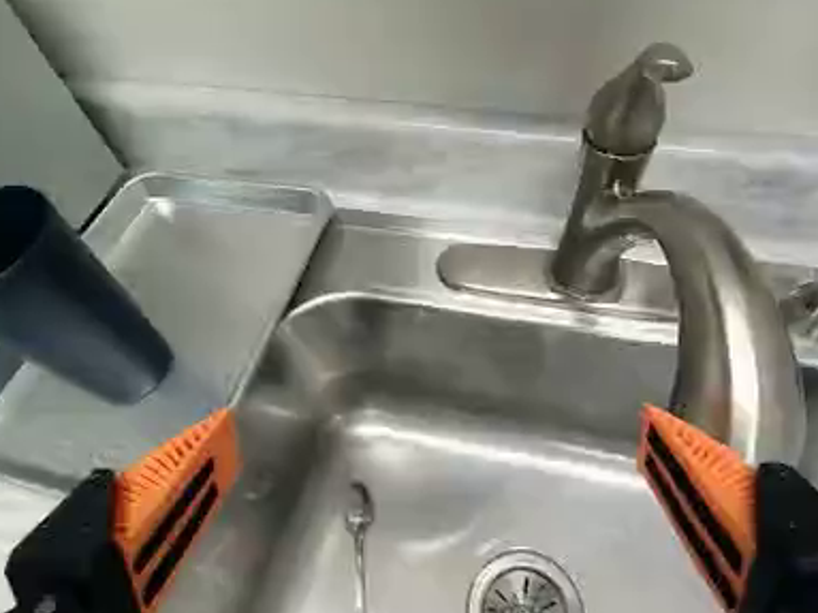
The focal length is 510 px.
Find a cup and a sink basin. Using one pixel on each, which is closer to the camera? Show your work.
Cup: at (3, 231), depth ≈ 33.8 cm
Sink basin: at (483, 413), depth ≈ 57.6 cm
Compare the depths: 33.8 < 57.6
Closer to the camera: cup
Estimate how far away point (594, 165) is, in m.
0.34
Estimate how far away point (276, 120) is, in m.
0.49
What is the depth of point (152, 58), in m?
0.49
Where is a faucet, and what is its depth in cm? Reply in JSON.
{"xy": [740, 391], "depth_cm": 19.8}
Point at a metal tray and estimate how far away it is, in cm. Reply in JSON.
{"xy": [212, 253], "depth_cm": 51.9}
